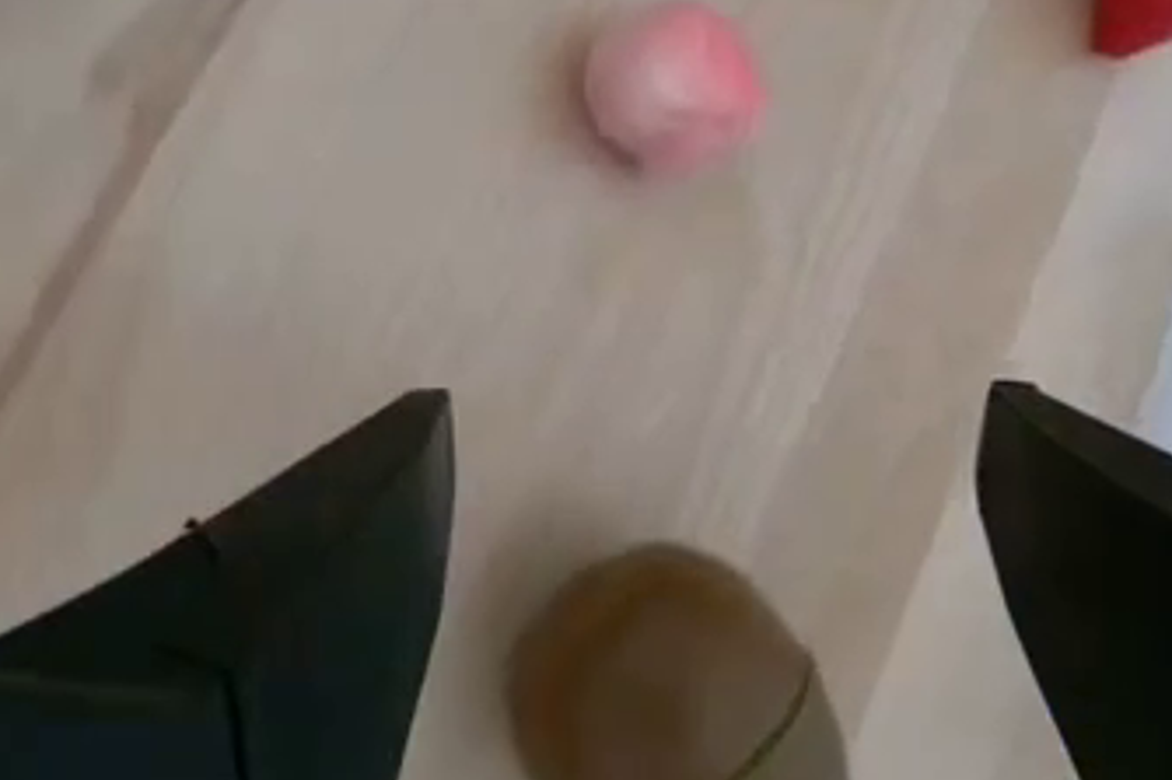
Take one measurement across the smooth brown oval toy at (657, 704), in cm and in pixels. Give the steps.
Real size ≈ 5.3 cm
Edge pixels: (512, 704), (827, 704)
Size in the image = 827 − 512 = 315 px
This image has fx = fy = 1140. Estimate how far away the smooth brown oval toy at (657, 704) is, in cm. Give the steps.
Depth = focal length × real size ÷ size in the image = 1140 × 5.3 ÷ 315 = 19.2 cm
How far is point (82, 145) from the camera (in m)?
0.171
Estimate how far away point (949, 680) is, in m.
0.264
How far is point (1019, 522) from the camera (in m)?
0.094
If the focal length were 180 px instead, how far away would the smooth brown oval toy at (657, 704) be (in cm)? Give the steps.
Depth = focal length × real size ÷ size in the image = 180 × 5.3 ÷ 315 = 3.0 cm
